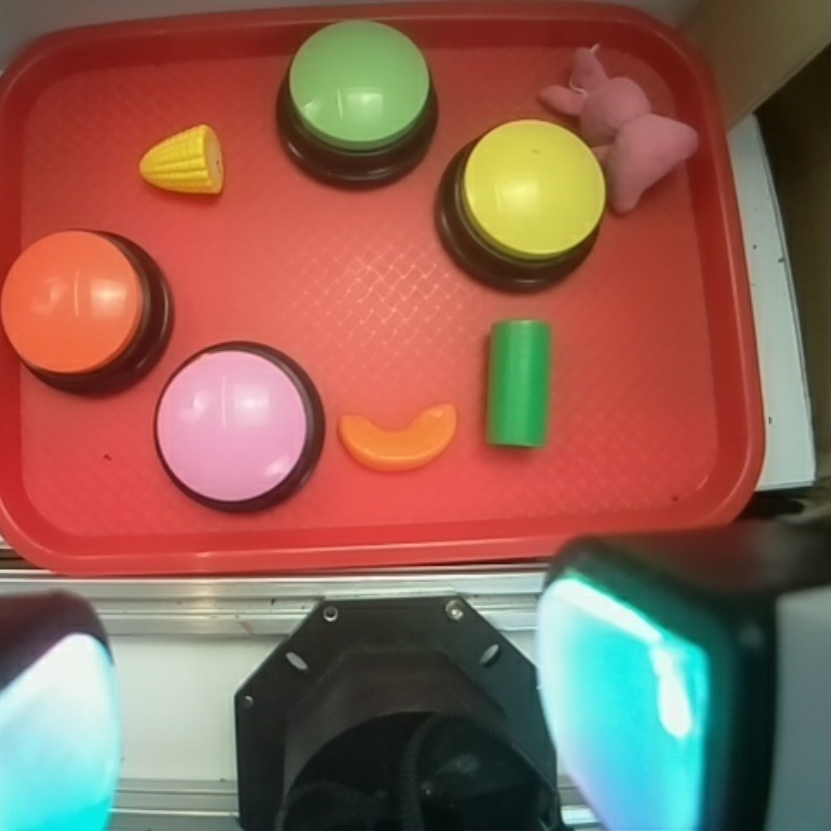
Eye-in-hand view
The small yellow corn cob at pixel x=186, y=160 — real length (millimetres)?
42 mm
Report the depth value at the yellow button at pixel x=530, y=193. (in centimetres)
26.7 cm
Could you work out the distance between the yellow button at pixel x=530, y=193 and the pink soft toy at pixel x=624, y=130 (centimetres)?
7.0 cm
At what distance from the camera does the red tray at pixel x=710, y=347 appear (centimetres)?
29.7 cm
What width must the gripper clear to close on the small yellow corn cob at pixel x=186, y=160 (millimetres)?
30 mm
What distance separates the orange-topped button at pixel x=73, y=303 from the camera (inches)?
10.5 in
